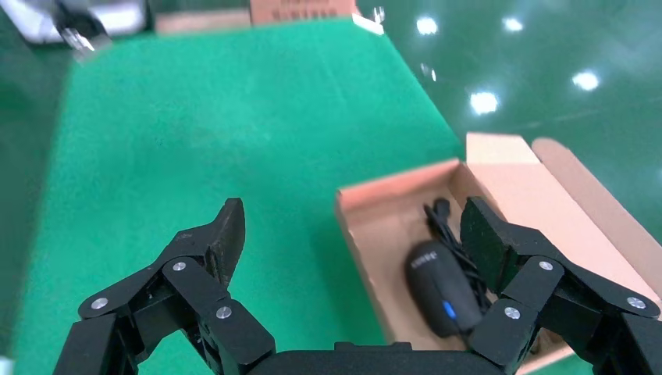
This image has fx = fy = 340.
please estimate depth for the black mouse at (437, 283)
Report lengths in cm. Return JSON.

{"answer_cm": 35.9}

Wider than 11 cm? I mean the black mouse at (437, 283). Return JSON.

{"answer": false}

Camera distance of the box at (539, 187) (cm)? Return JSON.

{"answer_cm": 48.6}

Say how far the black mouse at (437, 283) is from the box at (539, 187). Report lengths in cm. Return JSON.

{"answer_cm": 24.7}

